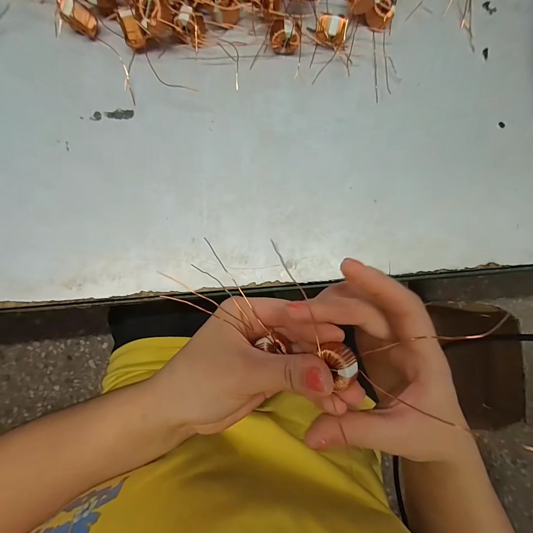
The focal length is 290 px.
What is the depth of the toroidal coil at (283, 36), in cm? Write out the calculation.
Edges: (285, 17), (285, 55)
Actual size: about 3.1 cm
Size in the image = 55 - 17 = 38 px
Depth = focal length * actual size / size in the image = 290 * 3.1 / 38 = 23.7 cm
